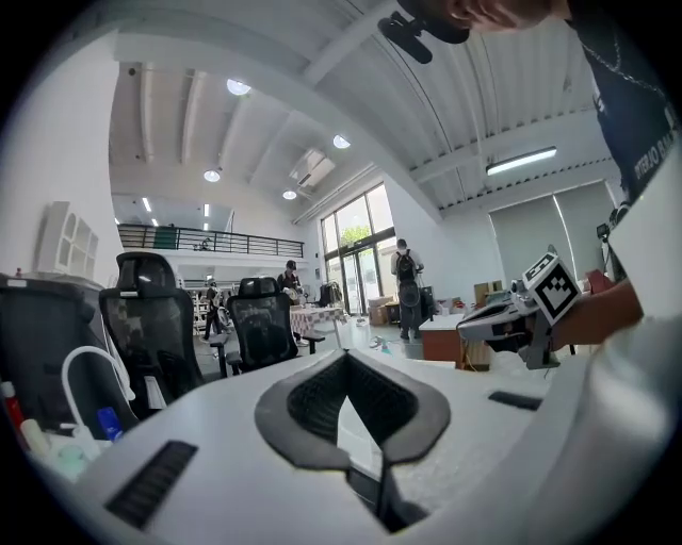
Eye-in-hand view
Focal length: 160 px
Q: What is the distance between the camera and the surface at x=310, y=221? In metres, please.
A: 7.26 m
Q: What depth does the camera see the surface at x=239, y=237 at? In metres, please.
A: 5.68 m
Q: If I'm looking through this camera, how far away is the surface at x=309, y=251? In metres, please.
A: 7.22 m
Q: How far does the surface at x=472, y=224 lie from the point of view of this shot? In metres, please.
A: 3.14 m
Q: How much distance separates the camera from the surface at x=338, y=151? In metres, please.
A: 4.54 m
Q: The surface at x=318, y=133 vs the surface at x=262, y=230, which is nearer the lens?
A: The surface at x=318, y=133
